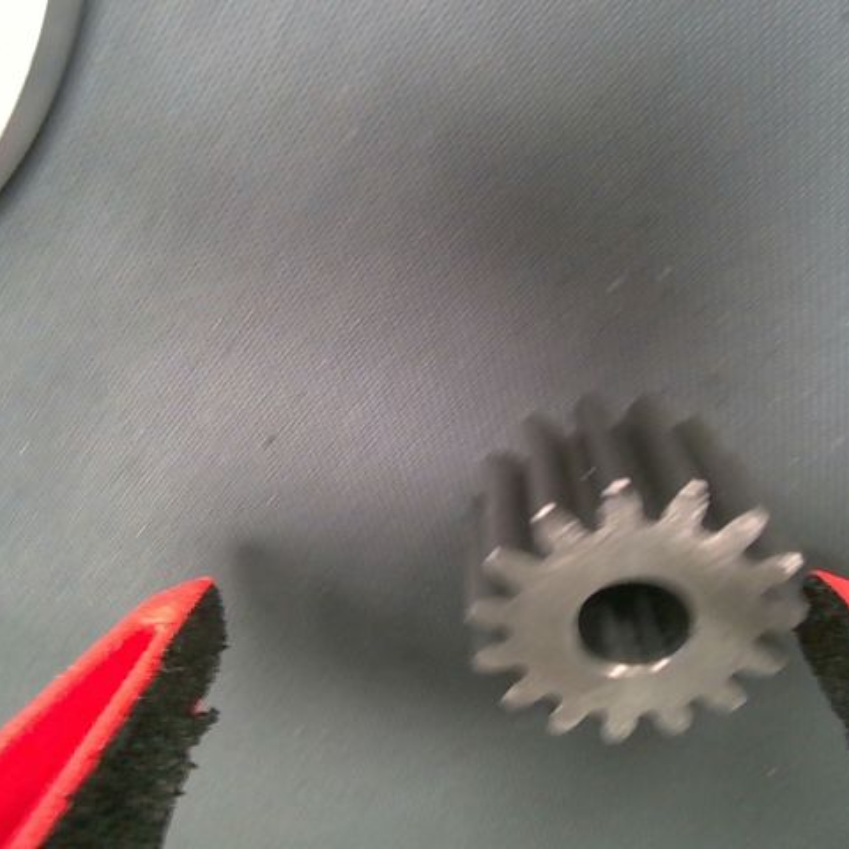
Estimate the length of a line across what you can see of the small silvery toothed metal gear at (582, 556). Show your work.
Actual size ≈ 4.6 cm
Edge pixels: (488, 462), (734, 708)
Size in pixels = √((734 − 488)² + (708 − 462)²) = 348 px
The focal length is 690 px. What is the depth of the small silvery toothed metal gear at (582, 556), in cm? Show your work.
Distance = focal length × actual size / size in pixels = 690 × 4.6 / 348 = 9.1 cm
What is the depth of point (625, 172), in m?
0.085
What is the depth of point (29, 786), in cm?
6.5
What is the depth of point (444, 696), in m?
0.124
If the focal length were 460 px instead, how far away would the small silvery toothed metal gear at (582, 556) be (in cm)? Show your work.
Distance = focal length × actual size / size in pixels = 460 × 4.6 / 348 = 6.1 cm
